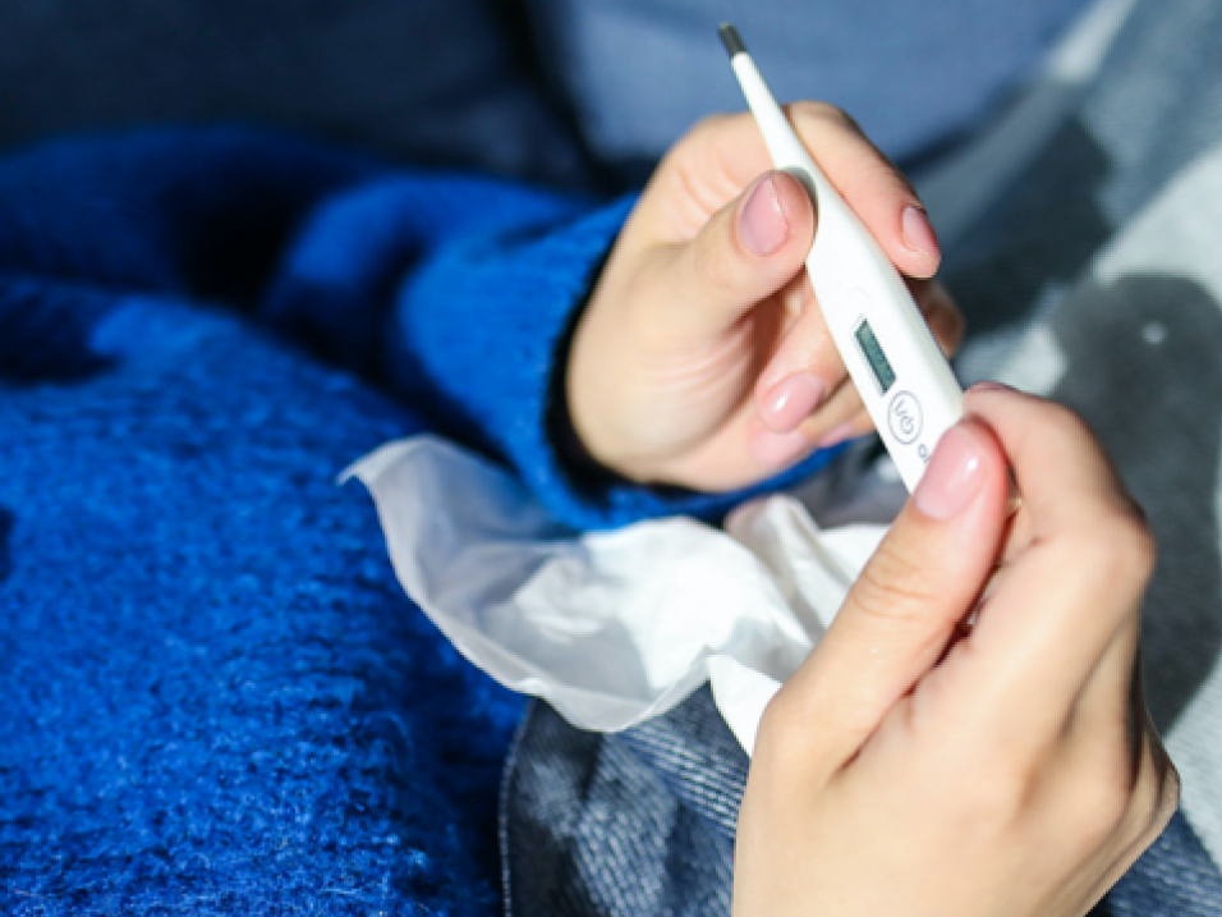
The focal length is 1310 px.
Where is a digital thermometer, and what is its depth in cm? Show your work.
Pixel: (863, 299)
Edges: (727, 24), (933, 448)
Size in pixels = sqrt((933 - 727)^2 + (448 - 24)^2) = 471 px
Actual size: about 9.8 cm
Depth = focal length * actual size / size in pixels = 1310 * 9.8 / 471 = 27.3 cm
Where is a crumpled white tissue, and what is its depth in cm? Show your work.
Pixel: (620, 583)
Edges: (393, 558), (834, 614)
Size in pixels = sqrt((834 - 393)^2 + (614 - 558)^2) = 445 px
Actual size: about 11.4 cm
Depth = focal length * actual size / size in pixels = 1310 * 11.4 / 445 = 33.6 cm
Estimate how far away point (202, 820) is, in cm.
29.2
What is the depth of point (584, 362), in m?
0.369
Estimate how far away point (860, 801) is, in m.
0.242
